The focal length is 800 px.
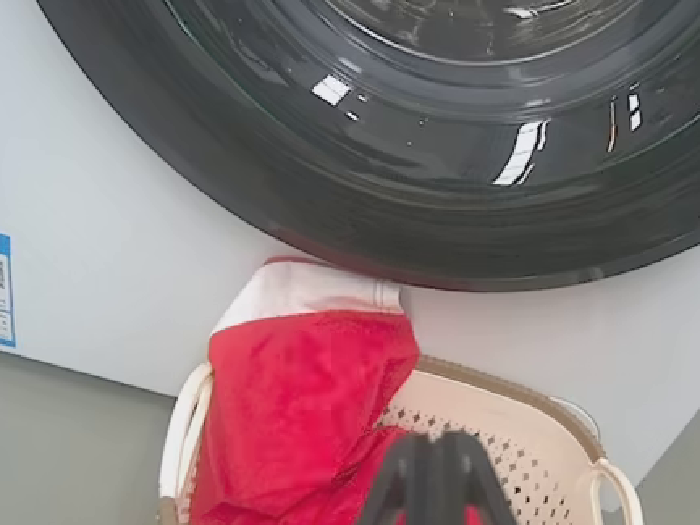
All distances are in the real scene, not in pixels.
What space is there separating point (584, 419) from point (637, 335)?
0.09 metres

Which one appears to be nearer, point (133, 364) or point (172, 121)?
point (172, 121)

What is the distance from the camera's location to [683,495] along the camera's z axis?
0.71m

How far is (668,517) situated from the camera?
2.237 ft

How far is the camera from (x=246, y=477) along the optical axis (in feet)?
1.63

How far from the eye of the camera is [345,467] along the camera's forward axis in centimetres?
51.6

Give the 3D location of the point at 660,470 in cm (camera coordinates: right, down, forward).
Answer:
(30.0, 20.2, 72.5)

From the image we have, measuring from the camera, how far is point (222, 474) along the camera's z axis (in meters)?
0.50

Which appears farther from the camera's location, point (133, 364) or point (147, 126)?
point (133, 364)

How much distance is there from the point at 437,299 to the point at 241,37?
0.21m

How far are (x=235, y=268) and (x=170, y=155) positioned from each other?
11.0cm

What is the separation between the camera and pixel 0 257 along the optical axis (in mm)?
587

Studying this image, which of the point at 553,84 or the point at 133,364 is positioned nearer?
the point at 553,84

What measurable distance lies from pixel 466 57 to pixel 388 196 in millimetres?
99

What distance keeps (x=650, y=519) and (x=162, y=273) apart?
0.47 metres

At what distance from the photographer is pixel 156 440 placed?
63.4 centimetres

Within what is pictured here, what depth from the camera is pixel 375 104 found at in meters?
0.48

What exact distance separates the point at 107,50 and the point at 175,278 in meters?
0.18

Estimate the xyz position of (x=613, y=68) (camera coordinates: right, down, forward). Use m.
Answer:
(0.152, -0.112, 0.450)

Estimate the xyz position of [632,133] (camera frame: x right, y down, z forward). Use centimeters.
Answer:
(15.7, -7.2, 43.0)

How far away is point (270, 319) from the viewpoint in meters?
0.53
